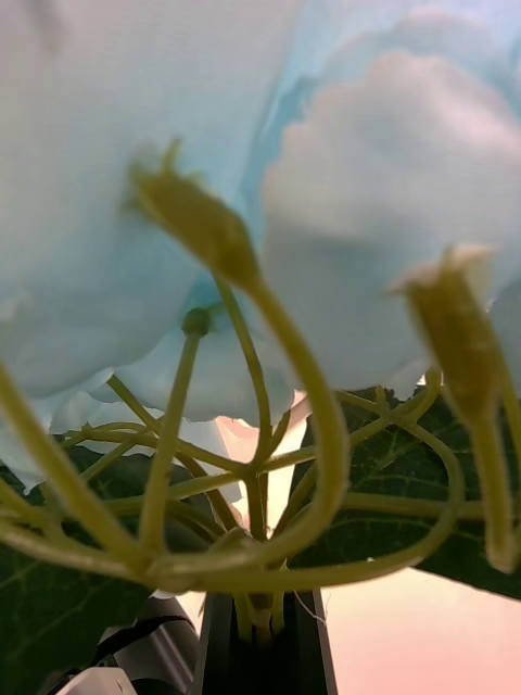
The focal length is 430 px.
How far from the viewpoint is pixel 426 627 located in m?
0.34

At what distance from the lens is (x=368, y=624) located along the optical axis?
368 millimetres

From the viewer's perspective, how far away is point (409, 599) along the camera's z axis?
0.36 metres

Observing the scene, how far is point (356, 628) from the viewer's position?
37.2cm

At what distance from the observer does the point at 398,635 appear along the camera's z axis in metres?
0.35

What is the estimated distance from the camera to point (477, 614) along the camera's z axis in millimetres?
325
